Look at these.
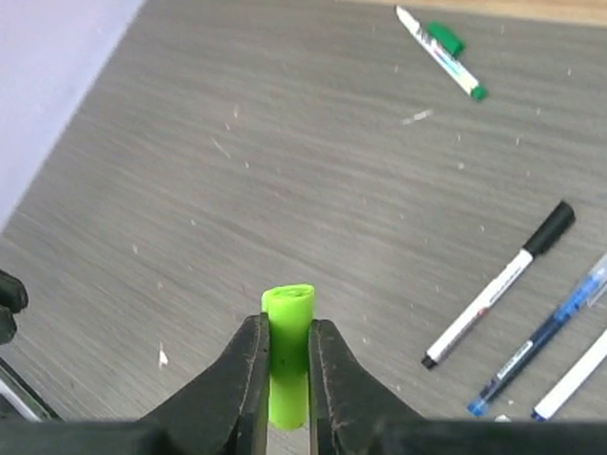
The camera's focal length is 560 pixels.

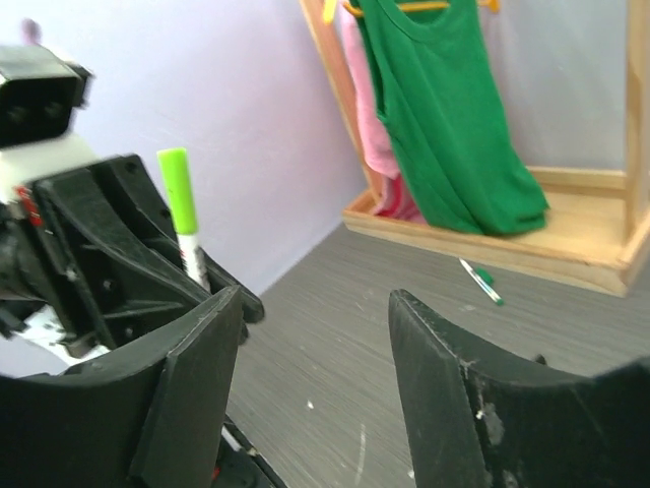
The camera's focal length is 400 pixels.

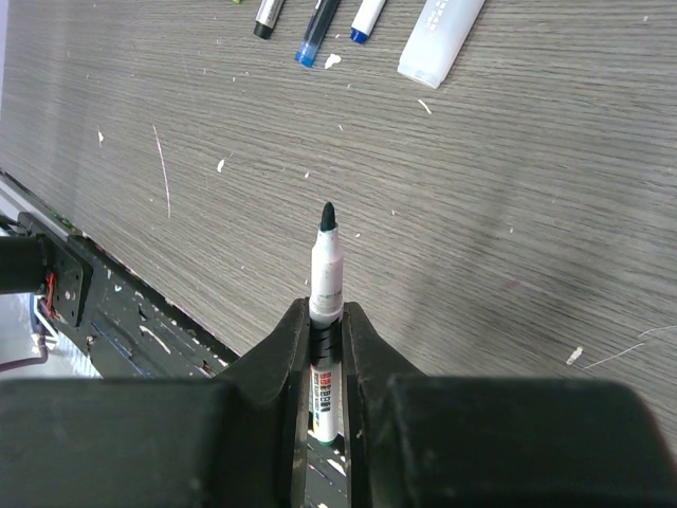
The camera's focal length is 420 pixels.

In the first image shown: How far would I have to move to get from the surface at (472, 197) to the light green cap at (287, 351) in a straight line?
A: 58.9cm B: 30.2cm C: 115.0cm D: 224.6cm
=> B
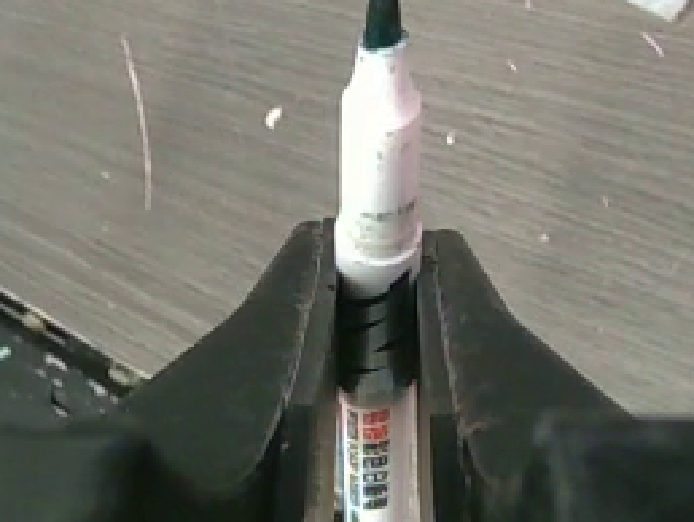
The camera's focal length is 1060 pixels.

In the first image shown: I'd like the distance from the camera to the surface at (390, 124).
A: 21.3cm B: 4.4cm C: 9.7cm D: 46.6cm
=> D
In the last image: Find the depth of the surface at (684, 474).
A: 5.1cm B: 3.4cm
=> B
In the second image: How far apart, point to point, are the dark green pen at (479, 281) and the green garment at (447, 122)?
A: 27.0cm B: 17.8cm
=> A
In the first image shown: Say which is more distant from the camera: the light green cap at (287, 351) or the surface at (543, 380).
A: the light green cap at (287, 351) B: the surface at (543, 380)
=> B
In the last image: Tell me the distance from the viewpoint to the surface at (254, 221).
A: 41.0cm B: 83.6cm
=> A
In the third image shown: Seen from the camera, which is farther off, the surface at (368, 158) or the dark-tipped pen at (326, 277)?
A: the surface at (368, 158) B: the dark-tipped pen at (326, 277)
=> A
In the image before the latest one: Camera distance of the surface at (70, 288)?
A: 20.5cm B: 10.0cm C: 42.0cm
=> C
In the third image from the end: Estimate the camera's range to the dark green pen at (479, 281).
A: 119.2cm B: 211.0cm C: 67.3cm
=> C
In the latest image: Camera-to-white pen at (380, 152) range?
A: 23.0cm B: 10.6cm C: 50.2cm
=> B
